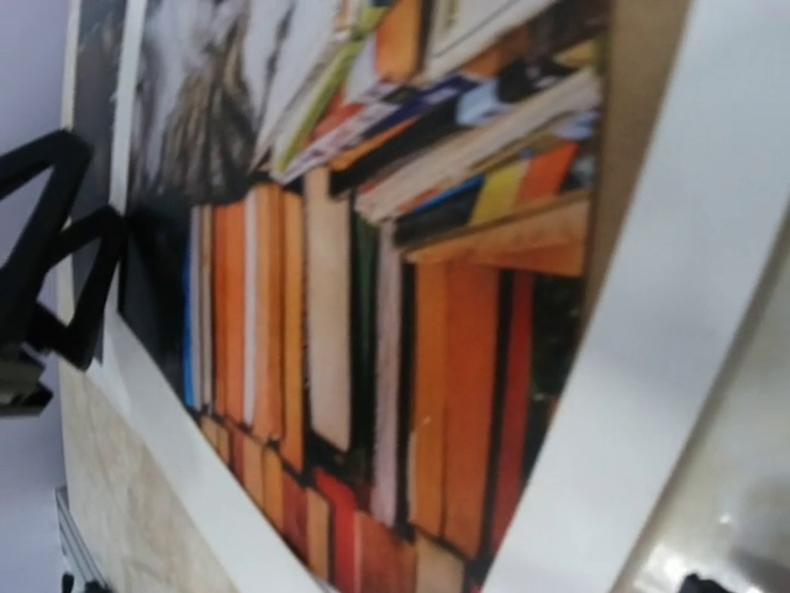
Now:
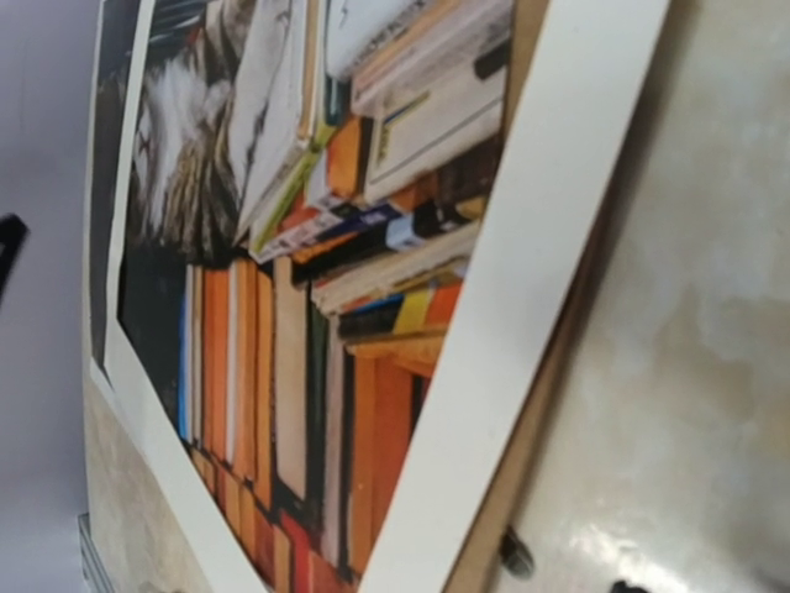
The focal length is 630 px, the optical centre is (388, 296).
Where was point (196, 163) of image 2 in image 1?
[202, 92]
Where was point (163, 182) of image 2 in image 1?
[161, 123]
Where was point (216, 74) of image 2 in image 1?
out of view
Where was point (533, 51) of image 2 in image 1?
out of view
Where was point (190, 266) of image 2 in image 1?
[196, 207]
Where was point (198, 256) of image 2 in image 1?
[205, 194]
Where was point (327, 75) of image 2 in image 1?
out of view
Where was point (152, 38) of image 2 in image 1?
out of view
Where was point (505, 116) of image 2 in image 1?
out of view
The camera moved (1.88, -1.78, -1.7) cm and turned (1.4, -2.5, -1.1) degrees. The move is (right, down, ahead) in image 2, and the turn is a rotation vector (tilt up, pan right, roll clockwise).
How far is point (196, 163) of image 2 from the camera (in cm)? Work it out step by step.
In image 1: (202, 92)
Lens distortion: too large to triangulate
Estimated depth ≈ 25.2 cm
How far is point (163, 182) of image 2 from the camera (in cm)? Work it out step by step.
In image 1: (161, 123)
Lens distortion: too large to triangulate
Estimated depth ≈ 28.5 cm
